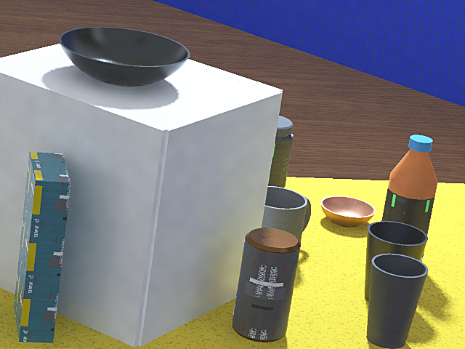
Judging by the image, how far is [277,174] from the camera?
2.34 meters

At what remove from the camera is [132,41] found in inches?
76.96

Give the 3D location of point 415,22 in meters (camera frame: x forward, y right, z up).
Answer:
(5.814, 0.664, 0.550)

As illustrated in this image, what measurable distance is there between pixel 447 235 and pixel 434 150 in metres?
2.98

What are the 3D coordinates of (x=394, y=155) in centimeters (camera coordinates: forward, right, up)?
(514.5, 52.2, 6.2)

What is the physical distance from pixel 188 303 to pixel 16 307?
20.3 cm

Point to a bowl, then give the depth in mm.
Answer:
(123, 53), 1947 mm

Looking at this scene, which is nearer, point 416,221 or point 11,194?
point 11,194

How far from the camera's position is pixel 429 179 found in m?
2.10

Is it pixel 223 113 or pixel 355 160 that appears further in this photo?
pixel 355 160

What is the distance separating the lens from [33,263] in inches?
69.64

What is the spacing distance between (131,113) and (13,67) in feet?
0.60

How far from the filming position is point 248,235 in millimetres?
1868

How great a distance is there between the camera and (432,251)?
87.70 inches

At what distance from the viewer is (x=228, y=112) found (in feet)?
6.03

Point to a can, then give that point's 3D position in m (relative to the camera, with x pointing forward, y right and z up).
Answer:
(266, 284), at (1.856, 0.039, -0.128)

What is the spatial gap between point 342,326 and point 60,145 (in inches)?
16.48

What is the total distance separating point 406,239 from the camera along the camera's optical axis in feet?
6.74

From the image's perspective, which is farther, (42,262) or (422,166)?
(422,166)
